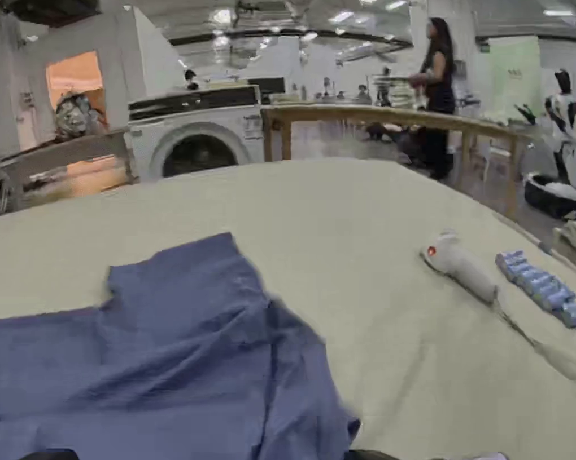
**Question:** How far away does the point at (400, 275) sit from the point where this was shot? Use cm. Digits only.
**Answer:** 38.7

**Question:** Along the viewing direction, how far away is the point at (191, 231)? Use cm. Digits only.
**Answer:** 51.7

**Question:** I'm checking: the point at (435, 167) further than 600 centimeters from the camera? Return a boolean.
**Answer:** False

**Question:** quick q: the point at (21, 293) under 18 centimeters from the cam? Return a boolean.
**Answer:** False

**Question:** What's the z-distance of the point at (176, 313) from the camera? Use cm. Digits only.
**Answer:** 28.9

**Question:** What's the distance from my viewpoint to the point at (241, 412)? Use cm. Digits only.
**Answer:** 18.7

